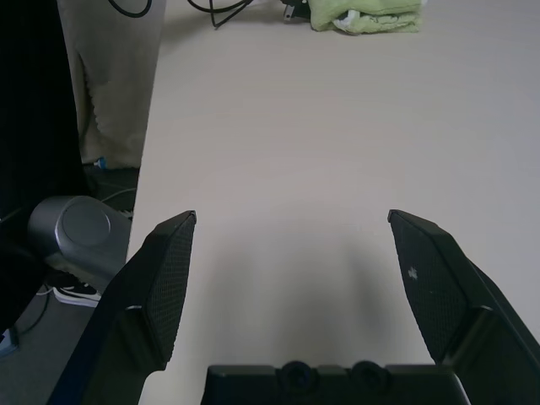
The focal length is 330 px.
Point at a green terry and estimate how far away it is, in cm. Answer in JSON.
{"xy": [360, 16], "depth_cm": 41.2}
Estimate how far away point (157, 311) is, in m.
0.09
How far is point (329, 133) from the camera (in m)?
0.29
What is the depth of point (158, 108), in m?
0.32
